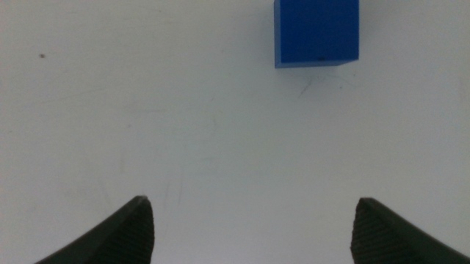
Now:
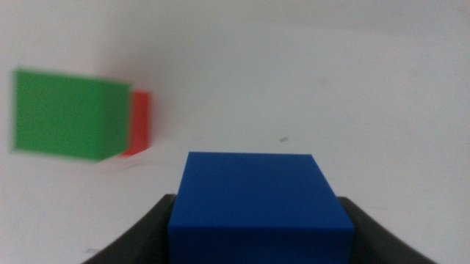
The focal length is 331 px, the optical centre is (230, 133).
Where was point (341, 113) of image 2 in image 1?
[96, 16]
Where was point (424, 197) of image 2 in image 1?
[202, 89]
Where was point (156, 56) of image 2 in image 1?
out of view
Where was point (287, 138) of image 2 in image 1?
[48, 54]
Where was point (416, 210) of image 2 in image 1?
[198, 104]
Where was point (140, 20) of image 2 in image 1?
out of view
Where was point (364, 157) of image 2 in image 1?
[131, 58]
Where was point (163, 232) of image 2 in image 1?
on the gripper
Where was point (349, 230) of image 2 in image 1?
on the gripper
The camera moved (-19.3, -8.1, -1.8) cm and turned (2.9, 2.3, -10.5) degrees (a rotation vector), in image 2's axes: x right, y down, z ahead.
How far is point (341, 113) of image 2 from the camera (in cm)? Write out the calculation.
Same point in image 1: (96, 16)
Lens distortion: small
Corrected for the turn = (96, 16) rotated by (-2.9, -2.3, 10.5) degrees = (105, 9)
Shift in x = 105 - 341 = -236 px
Pixels from centre = 105 - 230 = -125 px
Depth = (focal length · move right - pixels from centre · move ahead) / shift = (331 · (-19.3) - (-125) · (-1.8)) / (-236) = (-6388.3 - 225) / (-236) = -6613.3 / (-236) = 28.0 cm
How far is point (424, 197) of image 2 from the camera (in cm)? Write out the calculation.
Same point in image 1: (202, 89)
Lens distortion: small
Corrected for the turn = (202, 89) rotated by (-2.9, -2.3, 10.5) degrees = (196, 100)
Shift in x = 196 - 424 = -228 px
Pixels from centre = 196 - 230 = -34 px
Depth = (focal length · move right - pixels from centre · move ahead) / shift = (331 · (-19.3) - (-34) · (-1.8)) / (-228) = (-6388.3 - 61.2) / (-228) = -6449.5 / (-228) = 28.3 cm
